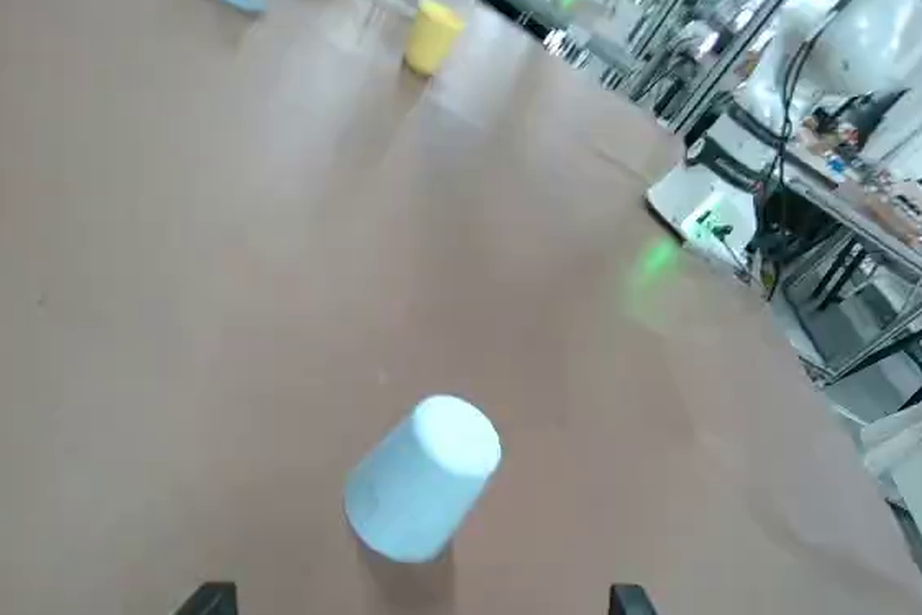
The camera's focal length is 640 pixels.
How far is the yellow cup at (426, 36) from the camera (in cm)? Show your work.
True size ~ 6.3 cm
Edge pixels: (412, 29), (451, 48)
Size in the image = sqrt((451 - 412)**2 + (48 - 29)**2) = 43 px
Distance = focal length * true size / size in the image = 640 * 6.3 / 43 = 93.8 cm
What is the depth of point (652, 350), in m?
0.755
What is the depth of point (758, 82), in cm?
99.2
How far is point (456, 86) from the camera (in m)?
1.030
